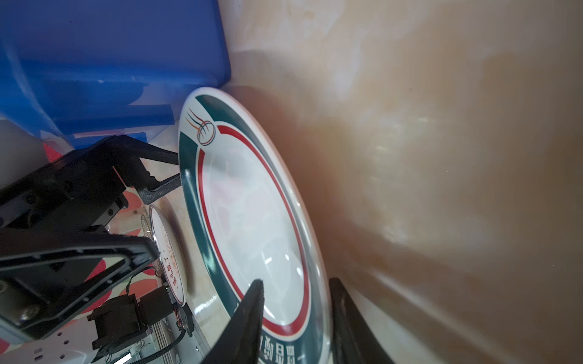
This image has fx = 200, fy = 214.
How much distance separates the camera from the point at (x=144, y=319)?
A) 42.6cm B) 110.1cm C) 68.4cm D) 177.0cm
=> A
i need the depth for the point at (x=414, y=27)
A) 2.9cm B) 5.8cm
=> B
What's the distance to the point at (x=490, y=61) from the camera position?
A) 5.0cm B) 2.4cm
=> A
